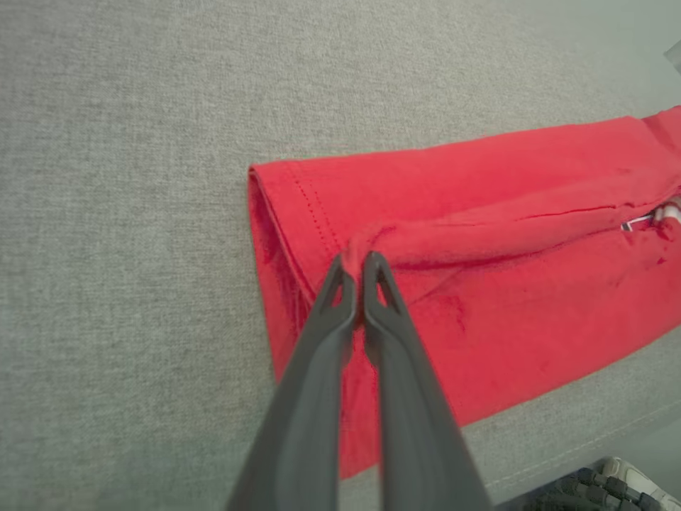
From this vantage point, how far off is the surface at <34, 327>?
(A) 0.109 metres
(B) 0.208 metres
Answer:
A
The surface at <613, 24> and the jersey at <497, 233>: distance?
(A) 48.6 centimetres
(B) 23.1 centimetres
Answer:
A
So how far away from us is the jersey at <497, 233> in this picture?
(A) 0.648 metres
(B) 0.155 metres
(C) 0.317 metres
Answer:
B
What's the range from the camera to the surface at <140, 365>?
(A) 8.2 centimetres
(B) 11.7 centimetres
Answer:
B
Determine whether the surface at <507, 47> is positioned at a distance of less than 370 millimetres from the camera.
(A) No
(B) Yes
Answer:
B
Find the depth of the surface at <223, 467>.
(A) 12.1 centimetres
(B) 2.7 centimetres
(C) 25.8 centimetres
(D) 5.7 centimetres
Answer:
A
